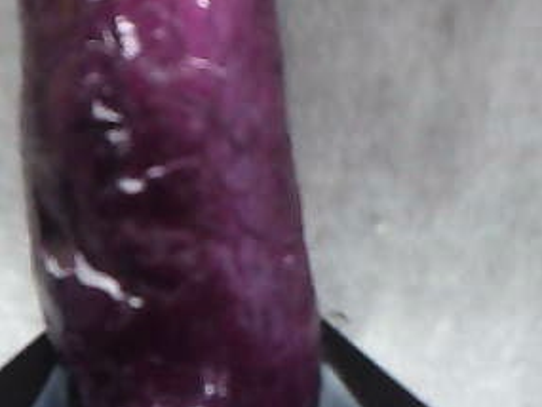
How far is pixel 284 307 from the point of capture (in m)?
0.105

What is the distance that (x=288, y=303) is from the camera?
0.106 m

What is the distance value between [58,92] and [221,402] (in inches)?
1.63

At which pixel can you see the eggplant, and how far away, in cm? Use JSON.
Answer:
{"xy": [164, 200], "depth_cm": 9.7}

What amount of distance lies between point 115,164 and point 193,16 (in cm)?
1.9

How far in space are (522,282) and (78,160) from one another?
0.082 m

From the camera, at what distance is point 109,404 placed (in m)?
0.104

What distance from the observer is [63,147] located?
9.7 cm

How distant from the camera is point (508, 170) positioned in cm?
14.0

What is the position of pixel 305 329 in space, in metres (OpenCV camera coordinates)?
(0.004, 0.016, 0.110)

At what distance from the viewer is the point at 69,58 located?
0.313ft

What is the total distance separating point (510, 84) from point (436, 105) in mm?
11

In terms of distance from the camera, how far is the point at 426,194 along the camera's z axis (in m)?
0.142

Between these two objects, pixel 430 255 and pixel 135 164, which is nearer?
pixel 135 164

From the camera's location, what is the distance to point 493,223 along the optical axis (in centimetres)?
14.3

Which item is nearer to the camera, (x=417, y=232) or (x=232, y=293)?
(x=232, y=293)

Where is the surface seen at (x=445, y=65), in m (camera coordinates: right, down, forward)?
(0.027, -0.021, 0.135)
